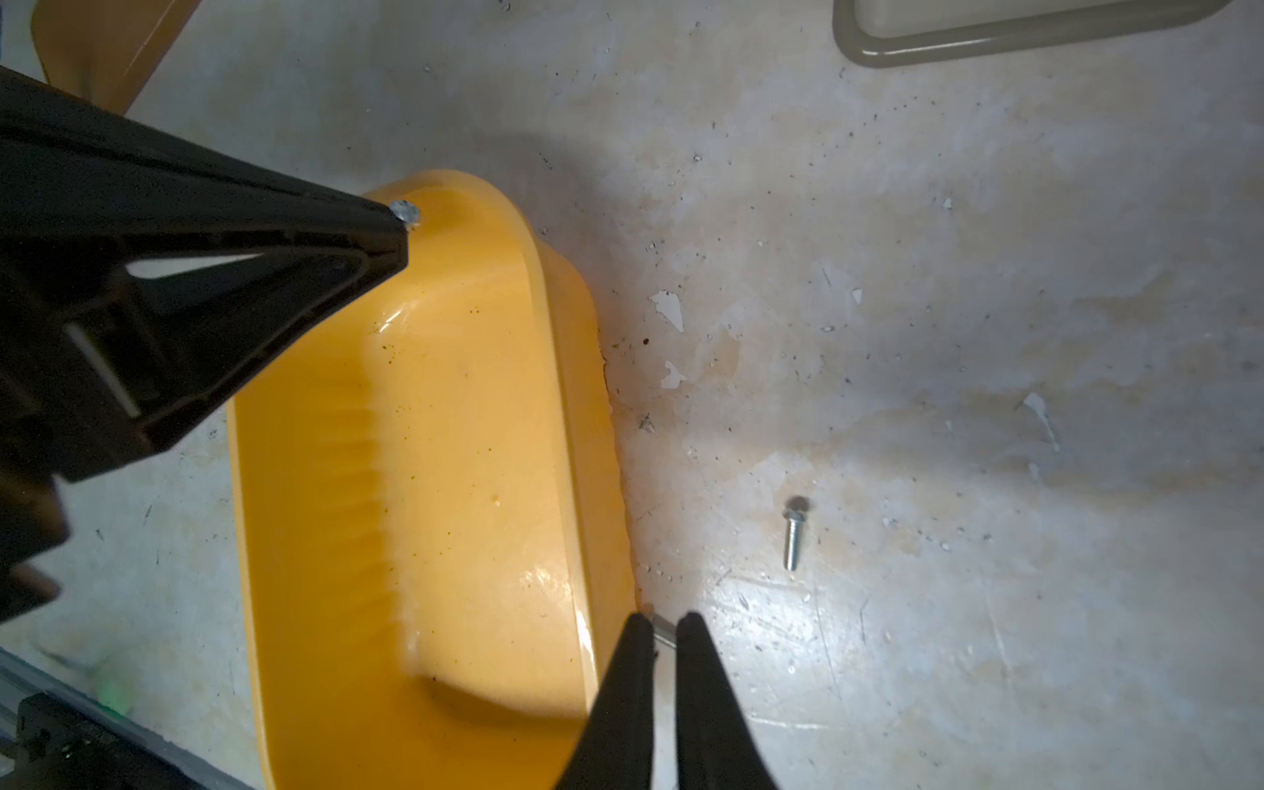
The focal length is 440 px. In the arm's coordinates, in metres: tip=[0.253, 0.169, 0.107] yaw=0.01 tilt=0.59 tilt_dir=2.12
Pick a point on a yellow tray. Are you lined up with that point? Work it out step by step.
Yellow tray: pixel (436, 561)
Spot straight below the gripper: (718, 525)
Error right in the image ≈ -0.148 m
Error up in the image ≈ -0.030 m
Image right, in the arm's axes = (cos(yaw), sin(yaw)) = (cos(0.01), sin(0.01)) = (1.000, 0.010)
Image up, in the arm's axes = (-sin(yaw), cos(yaw)) = (-0.010, 1.000)
Move = error right * image right + error up * image up = -0.148 * (1.000, 0.010) + (-0.030) * (-0.010, 1.000) = (-0.148, -0.031) m
Goal = tip + move = (0.253, 0.169) + (-0.148, -0.031) = (0.105, 0.138) m
Distance to move = sqrt((-0.148)^2 + (-0.031)^2) = 0.151 m
Lined up (within 0.02 m)? 0.151 >= 0.02, so no
